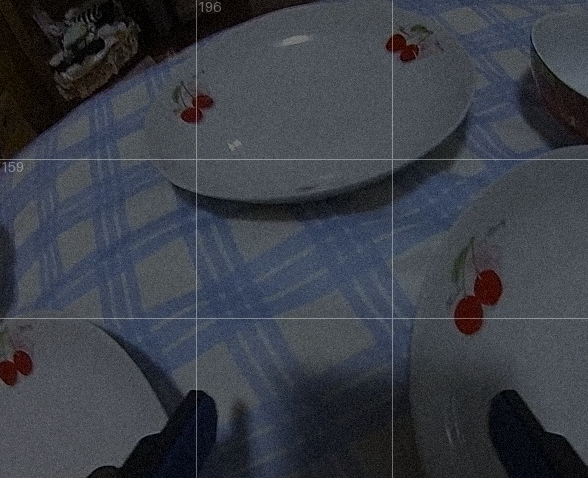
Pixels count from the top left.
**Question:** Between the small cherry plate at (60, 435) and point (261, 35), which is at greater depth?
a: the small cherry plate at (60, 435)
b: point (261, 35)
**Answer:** b

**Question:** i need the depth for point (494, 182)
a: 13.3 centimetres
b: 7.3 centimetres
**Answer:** a

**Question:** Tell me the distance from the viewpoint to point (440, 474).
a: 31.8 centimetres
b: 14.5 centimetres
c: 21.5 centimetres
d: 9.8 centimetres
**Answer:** d

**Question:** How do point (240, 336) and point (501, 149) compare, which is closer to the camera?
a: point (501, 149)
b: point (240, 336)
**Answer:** b

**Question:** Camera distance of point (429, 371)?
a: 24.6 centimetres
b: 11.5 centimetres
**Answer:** b

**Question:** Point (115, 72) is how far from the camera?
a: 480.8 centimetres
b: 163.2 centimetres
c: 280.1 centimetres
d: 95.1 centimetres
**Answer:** d

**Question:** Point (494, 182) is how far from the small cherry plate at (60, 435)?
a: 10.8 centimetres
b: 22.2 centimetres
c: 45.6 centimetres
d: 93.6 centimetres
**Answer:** b

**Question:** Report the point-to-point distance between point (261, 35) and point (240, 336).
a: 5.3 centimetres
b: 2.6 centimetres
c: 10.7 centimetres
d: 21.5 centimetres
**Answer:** d

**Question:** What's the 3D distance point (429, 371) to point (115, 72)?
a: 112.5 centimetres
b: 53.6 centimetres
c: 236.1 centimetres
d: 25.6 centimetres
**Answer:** a

